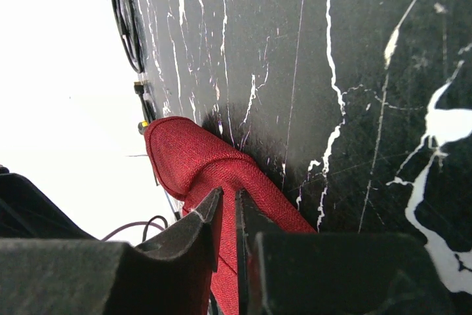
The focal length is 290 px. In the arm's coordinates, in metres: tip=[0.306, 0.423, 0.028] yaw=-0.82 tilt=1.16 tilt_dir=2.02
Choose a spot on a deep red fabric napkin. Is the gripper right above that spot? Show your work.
Deep red fabric napkin: at (198, 164)
Going straight down, the gripper lands at: (227, 194)
Gap right in the image ≈ -0.017 m
Gap up in the image ≈ 0.011 m
Image right, in the arm's axes = (cos(yaw), sin(yaw)) = (cos(-0.82), sin(-0.82)) = (0.682, -0.731)
Image up, in the arm's axes = (-sin(yaw), cos(yaw)) = (0.731, 0.682)
Move = gap right × image right + gap up × image up = -0.017 × (0.682, -0.731) + 0.011 × (0.731, 0.682) = (-0.004, 0.020) m
New position = tip + move = (0.306, 0.423) + (-0.004, 0.020) = (0.302, 0.443) m
Length of the move = √((-0.004)² + 0.020²) = 0.02040 m
Lined up (within 0.02 m)? 0.02040 ≥ 0.02, so no
